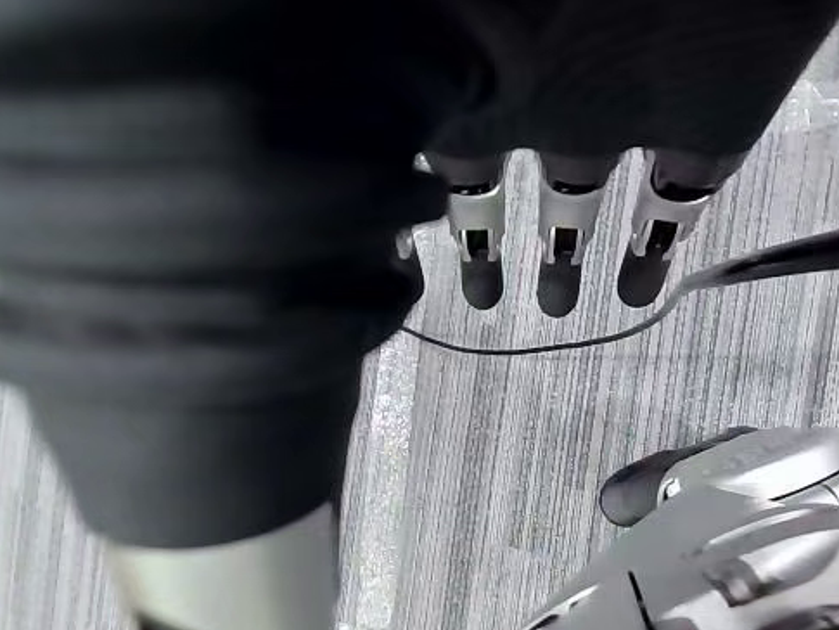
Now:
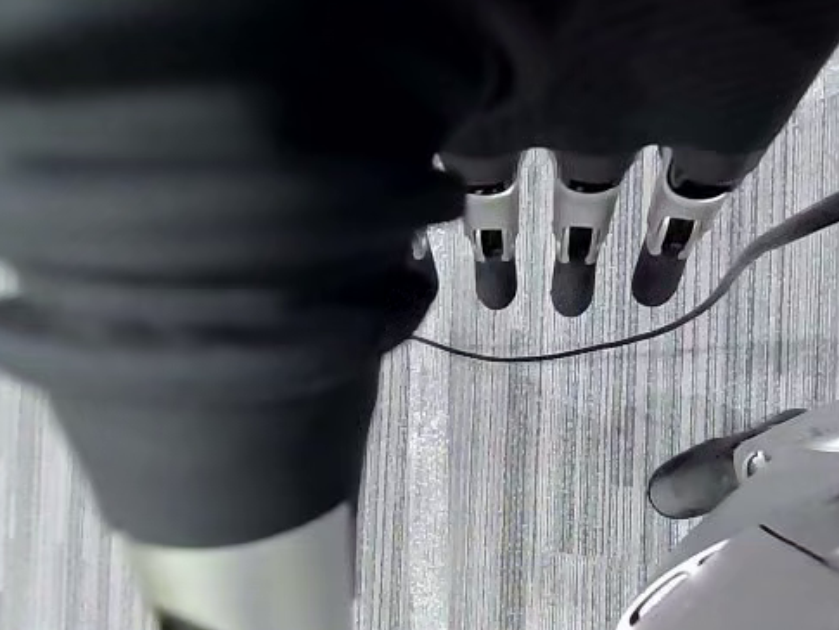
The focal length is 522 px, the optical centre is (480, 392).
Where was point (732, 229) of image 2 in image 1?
[705, 250]
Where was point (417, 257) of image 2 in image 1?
on the gripper
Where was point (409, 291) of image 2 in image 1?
on the gripper
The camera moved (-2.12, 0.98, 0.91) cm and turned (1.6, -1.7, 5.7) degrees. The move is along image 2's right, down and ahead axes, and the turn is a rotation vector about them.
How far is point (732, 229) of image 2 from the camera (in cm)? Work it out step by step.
Match in image 1: (705, 250)
Lens distortion: small
Corrected for the turn = (705, 250) rotated by (-1.6, 1.7, -5.7) degrees = (707, 241)
Disparity in x = 707 - 732 = -25 px
Pixels from centre = 707 - 480 = 227 px
Depth = (focal length × move right - pixels from centre × move ahead) / disparity = (522 × (-2.12) - 227 × 0.91) / (-25) = (-1106.64 - 206.57) / (-25) = -1313.21 / (-25) = 52.5 cm
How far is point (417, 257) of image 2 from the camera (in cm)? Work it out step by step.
Match in image 1: it moves with the camera, so can't triangulate
Estimated depth ≈ 7.0 cm
